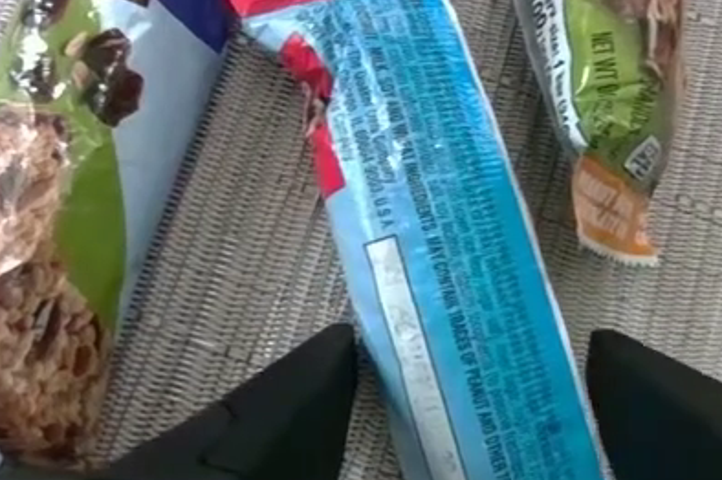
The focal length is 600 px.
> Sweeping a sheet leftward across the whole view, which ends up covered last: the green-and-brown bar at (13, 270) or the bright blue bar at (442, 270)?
the green-and-brown bar
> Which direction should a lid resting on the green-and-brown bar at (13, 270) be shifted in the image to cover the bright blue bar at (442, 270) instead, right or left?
right
